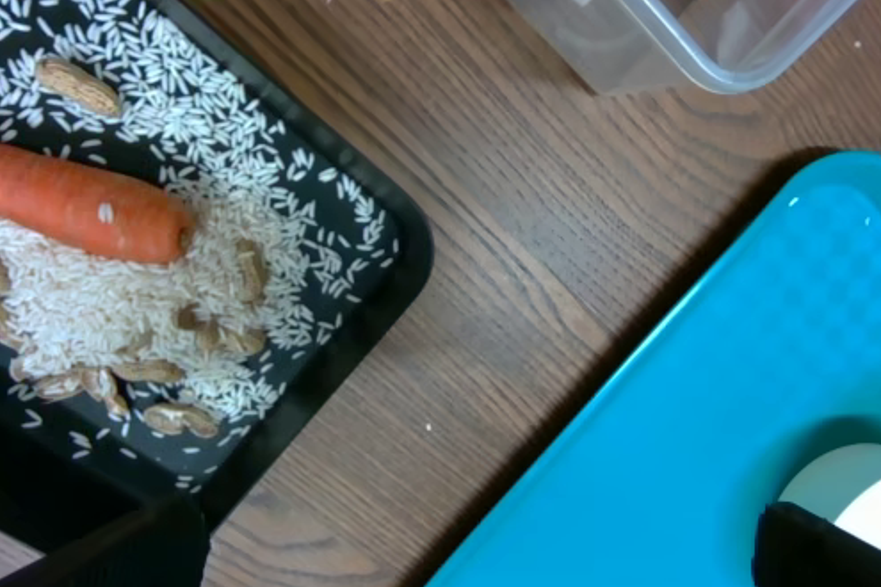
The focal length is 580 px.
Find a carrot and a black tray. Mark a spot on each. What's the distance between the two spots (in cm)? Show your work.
Carrot: pixel (56, 194), depth ≈ 19.6 cm
Black tray: pixel (312, 370), depth ≈ 25.0 cm
Offset across the image ≈ 9.7 cm
Depth offset = 25.0 − 19.6 = 5.4 cm
Straight-line distance = √(offset across the image² + depth offset²) = √(9.7² + 5.4²) = 11.1 cm
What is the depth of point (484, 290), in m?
0.261
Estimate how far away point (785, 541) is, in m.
0.087
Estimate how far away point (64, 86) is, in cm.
20.8
